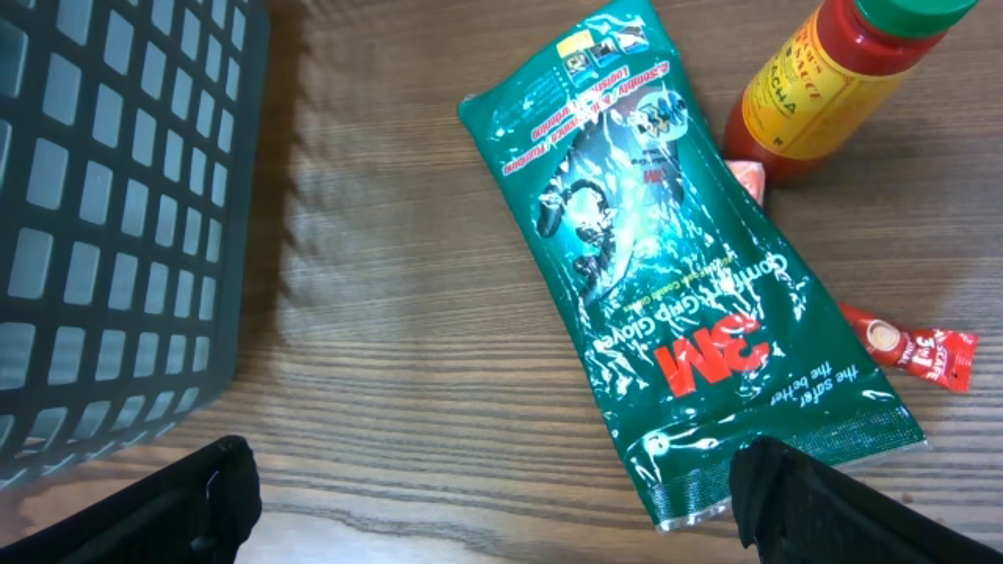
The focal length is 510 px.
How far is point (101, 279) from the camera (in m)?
0.23
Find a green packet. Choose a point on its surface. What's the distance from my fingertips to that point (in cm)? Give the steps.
Where the fingertips would meet: at (498, 463), depth ≈ 9.5 cm
Green packet: at (726, 359), depth ≈ 27.2 cm
Forward = object depth - fingertip depth = 27.2 - 9.5 = 17.7 cm
Right of the fingertips ≈ 12.0 cm
Down from the fingertips ≈ 0.7 cm
Distance = √(forward² + right² + down²) = √(17.7² + 12.0² + 0.7²) = 21.4 cm
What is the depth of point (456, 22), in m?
0.37
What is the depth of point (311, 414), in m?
0.34
